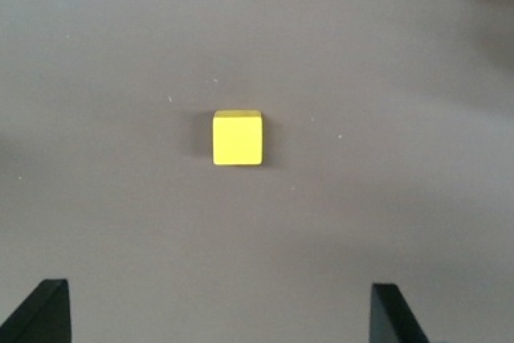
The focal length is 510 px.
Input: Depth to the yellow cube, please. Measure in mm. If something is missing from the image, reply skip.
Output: 521
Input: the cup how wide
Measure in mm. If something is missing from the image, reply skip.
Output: skip
